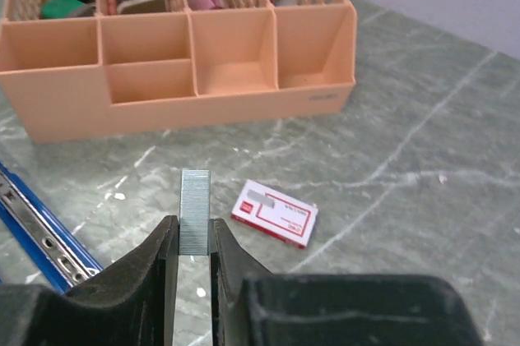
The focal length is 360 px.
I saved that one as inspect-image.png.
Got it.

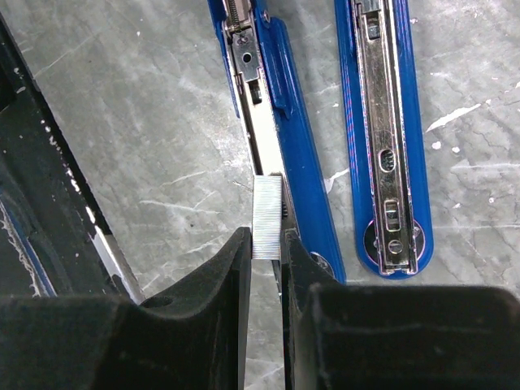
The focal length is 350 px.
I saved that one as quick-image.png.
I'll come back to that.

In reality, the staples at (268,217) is 1.2 centimetres wide.
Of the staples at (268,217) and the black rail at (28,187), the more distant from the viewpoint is the black rail.
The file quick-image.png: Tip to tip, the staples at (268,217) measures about 3.4 centimetres.
